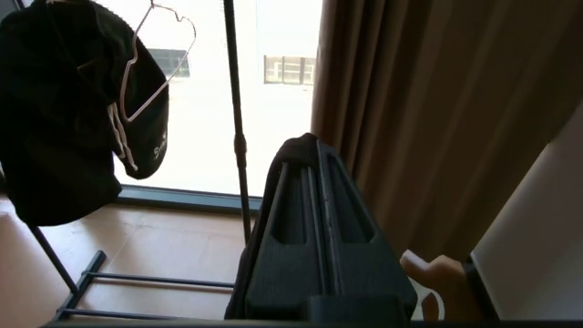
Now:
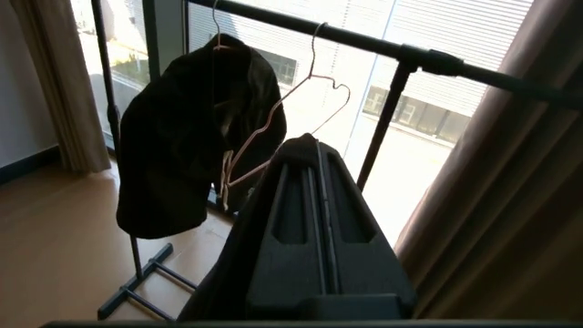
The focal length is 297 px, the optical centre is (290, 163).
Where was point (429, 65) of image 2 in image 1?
out of view
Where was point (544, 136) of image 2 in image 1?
[369, 24]
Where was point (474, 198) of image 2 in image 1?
[341, 93]
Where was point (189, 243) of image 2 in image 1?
[121, 243]
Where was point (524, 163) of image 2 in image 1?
[365, 51]
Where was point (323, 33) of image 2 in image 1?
out of view
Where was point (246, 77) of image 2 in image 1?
[99, 30]
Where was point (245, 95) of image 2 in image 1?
[104, 47]
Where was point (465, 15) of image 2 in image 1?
out of view
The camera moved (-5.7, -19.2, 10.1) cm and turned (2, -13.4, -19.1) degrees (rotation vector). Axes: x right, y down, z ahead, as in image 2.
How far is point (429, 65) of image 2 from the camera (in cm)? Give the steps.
Match in image 1: out of view, so can't triangulate
Depth ≈ 44.1 cm
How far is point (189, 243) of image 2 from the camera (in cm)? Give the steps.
Match in image 1: (121, 243)
Lens distortion: small
With the camera's turn undone = (121, 243) rotated by (-2, 13.4, 19.1) degrees = (186, 202)
Shift in y = 202 - 243 = -41 px
Pixels from centre = 202 - 163 = 39 px
Depth = (focal length · move down - pixels from centre · move ahead) / shift = (297 · (-19.2) - 39 · 10.1) / (-41) = (-5702.4 - 393.9) / (-41) = -6096.3 / (-41) = 148.7 cm
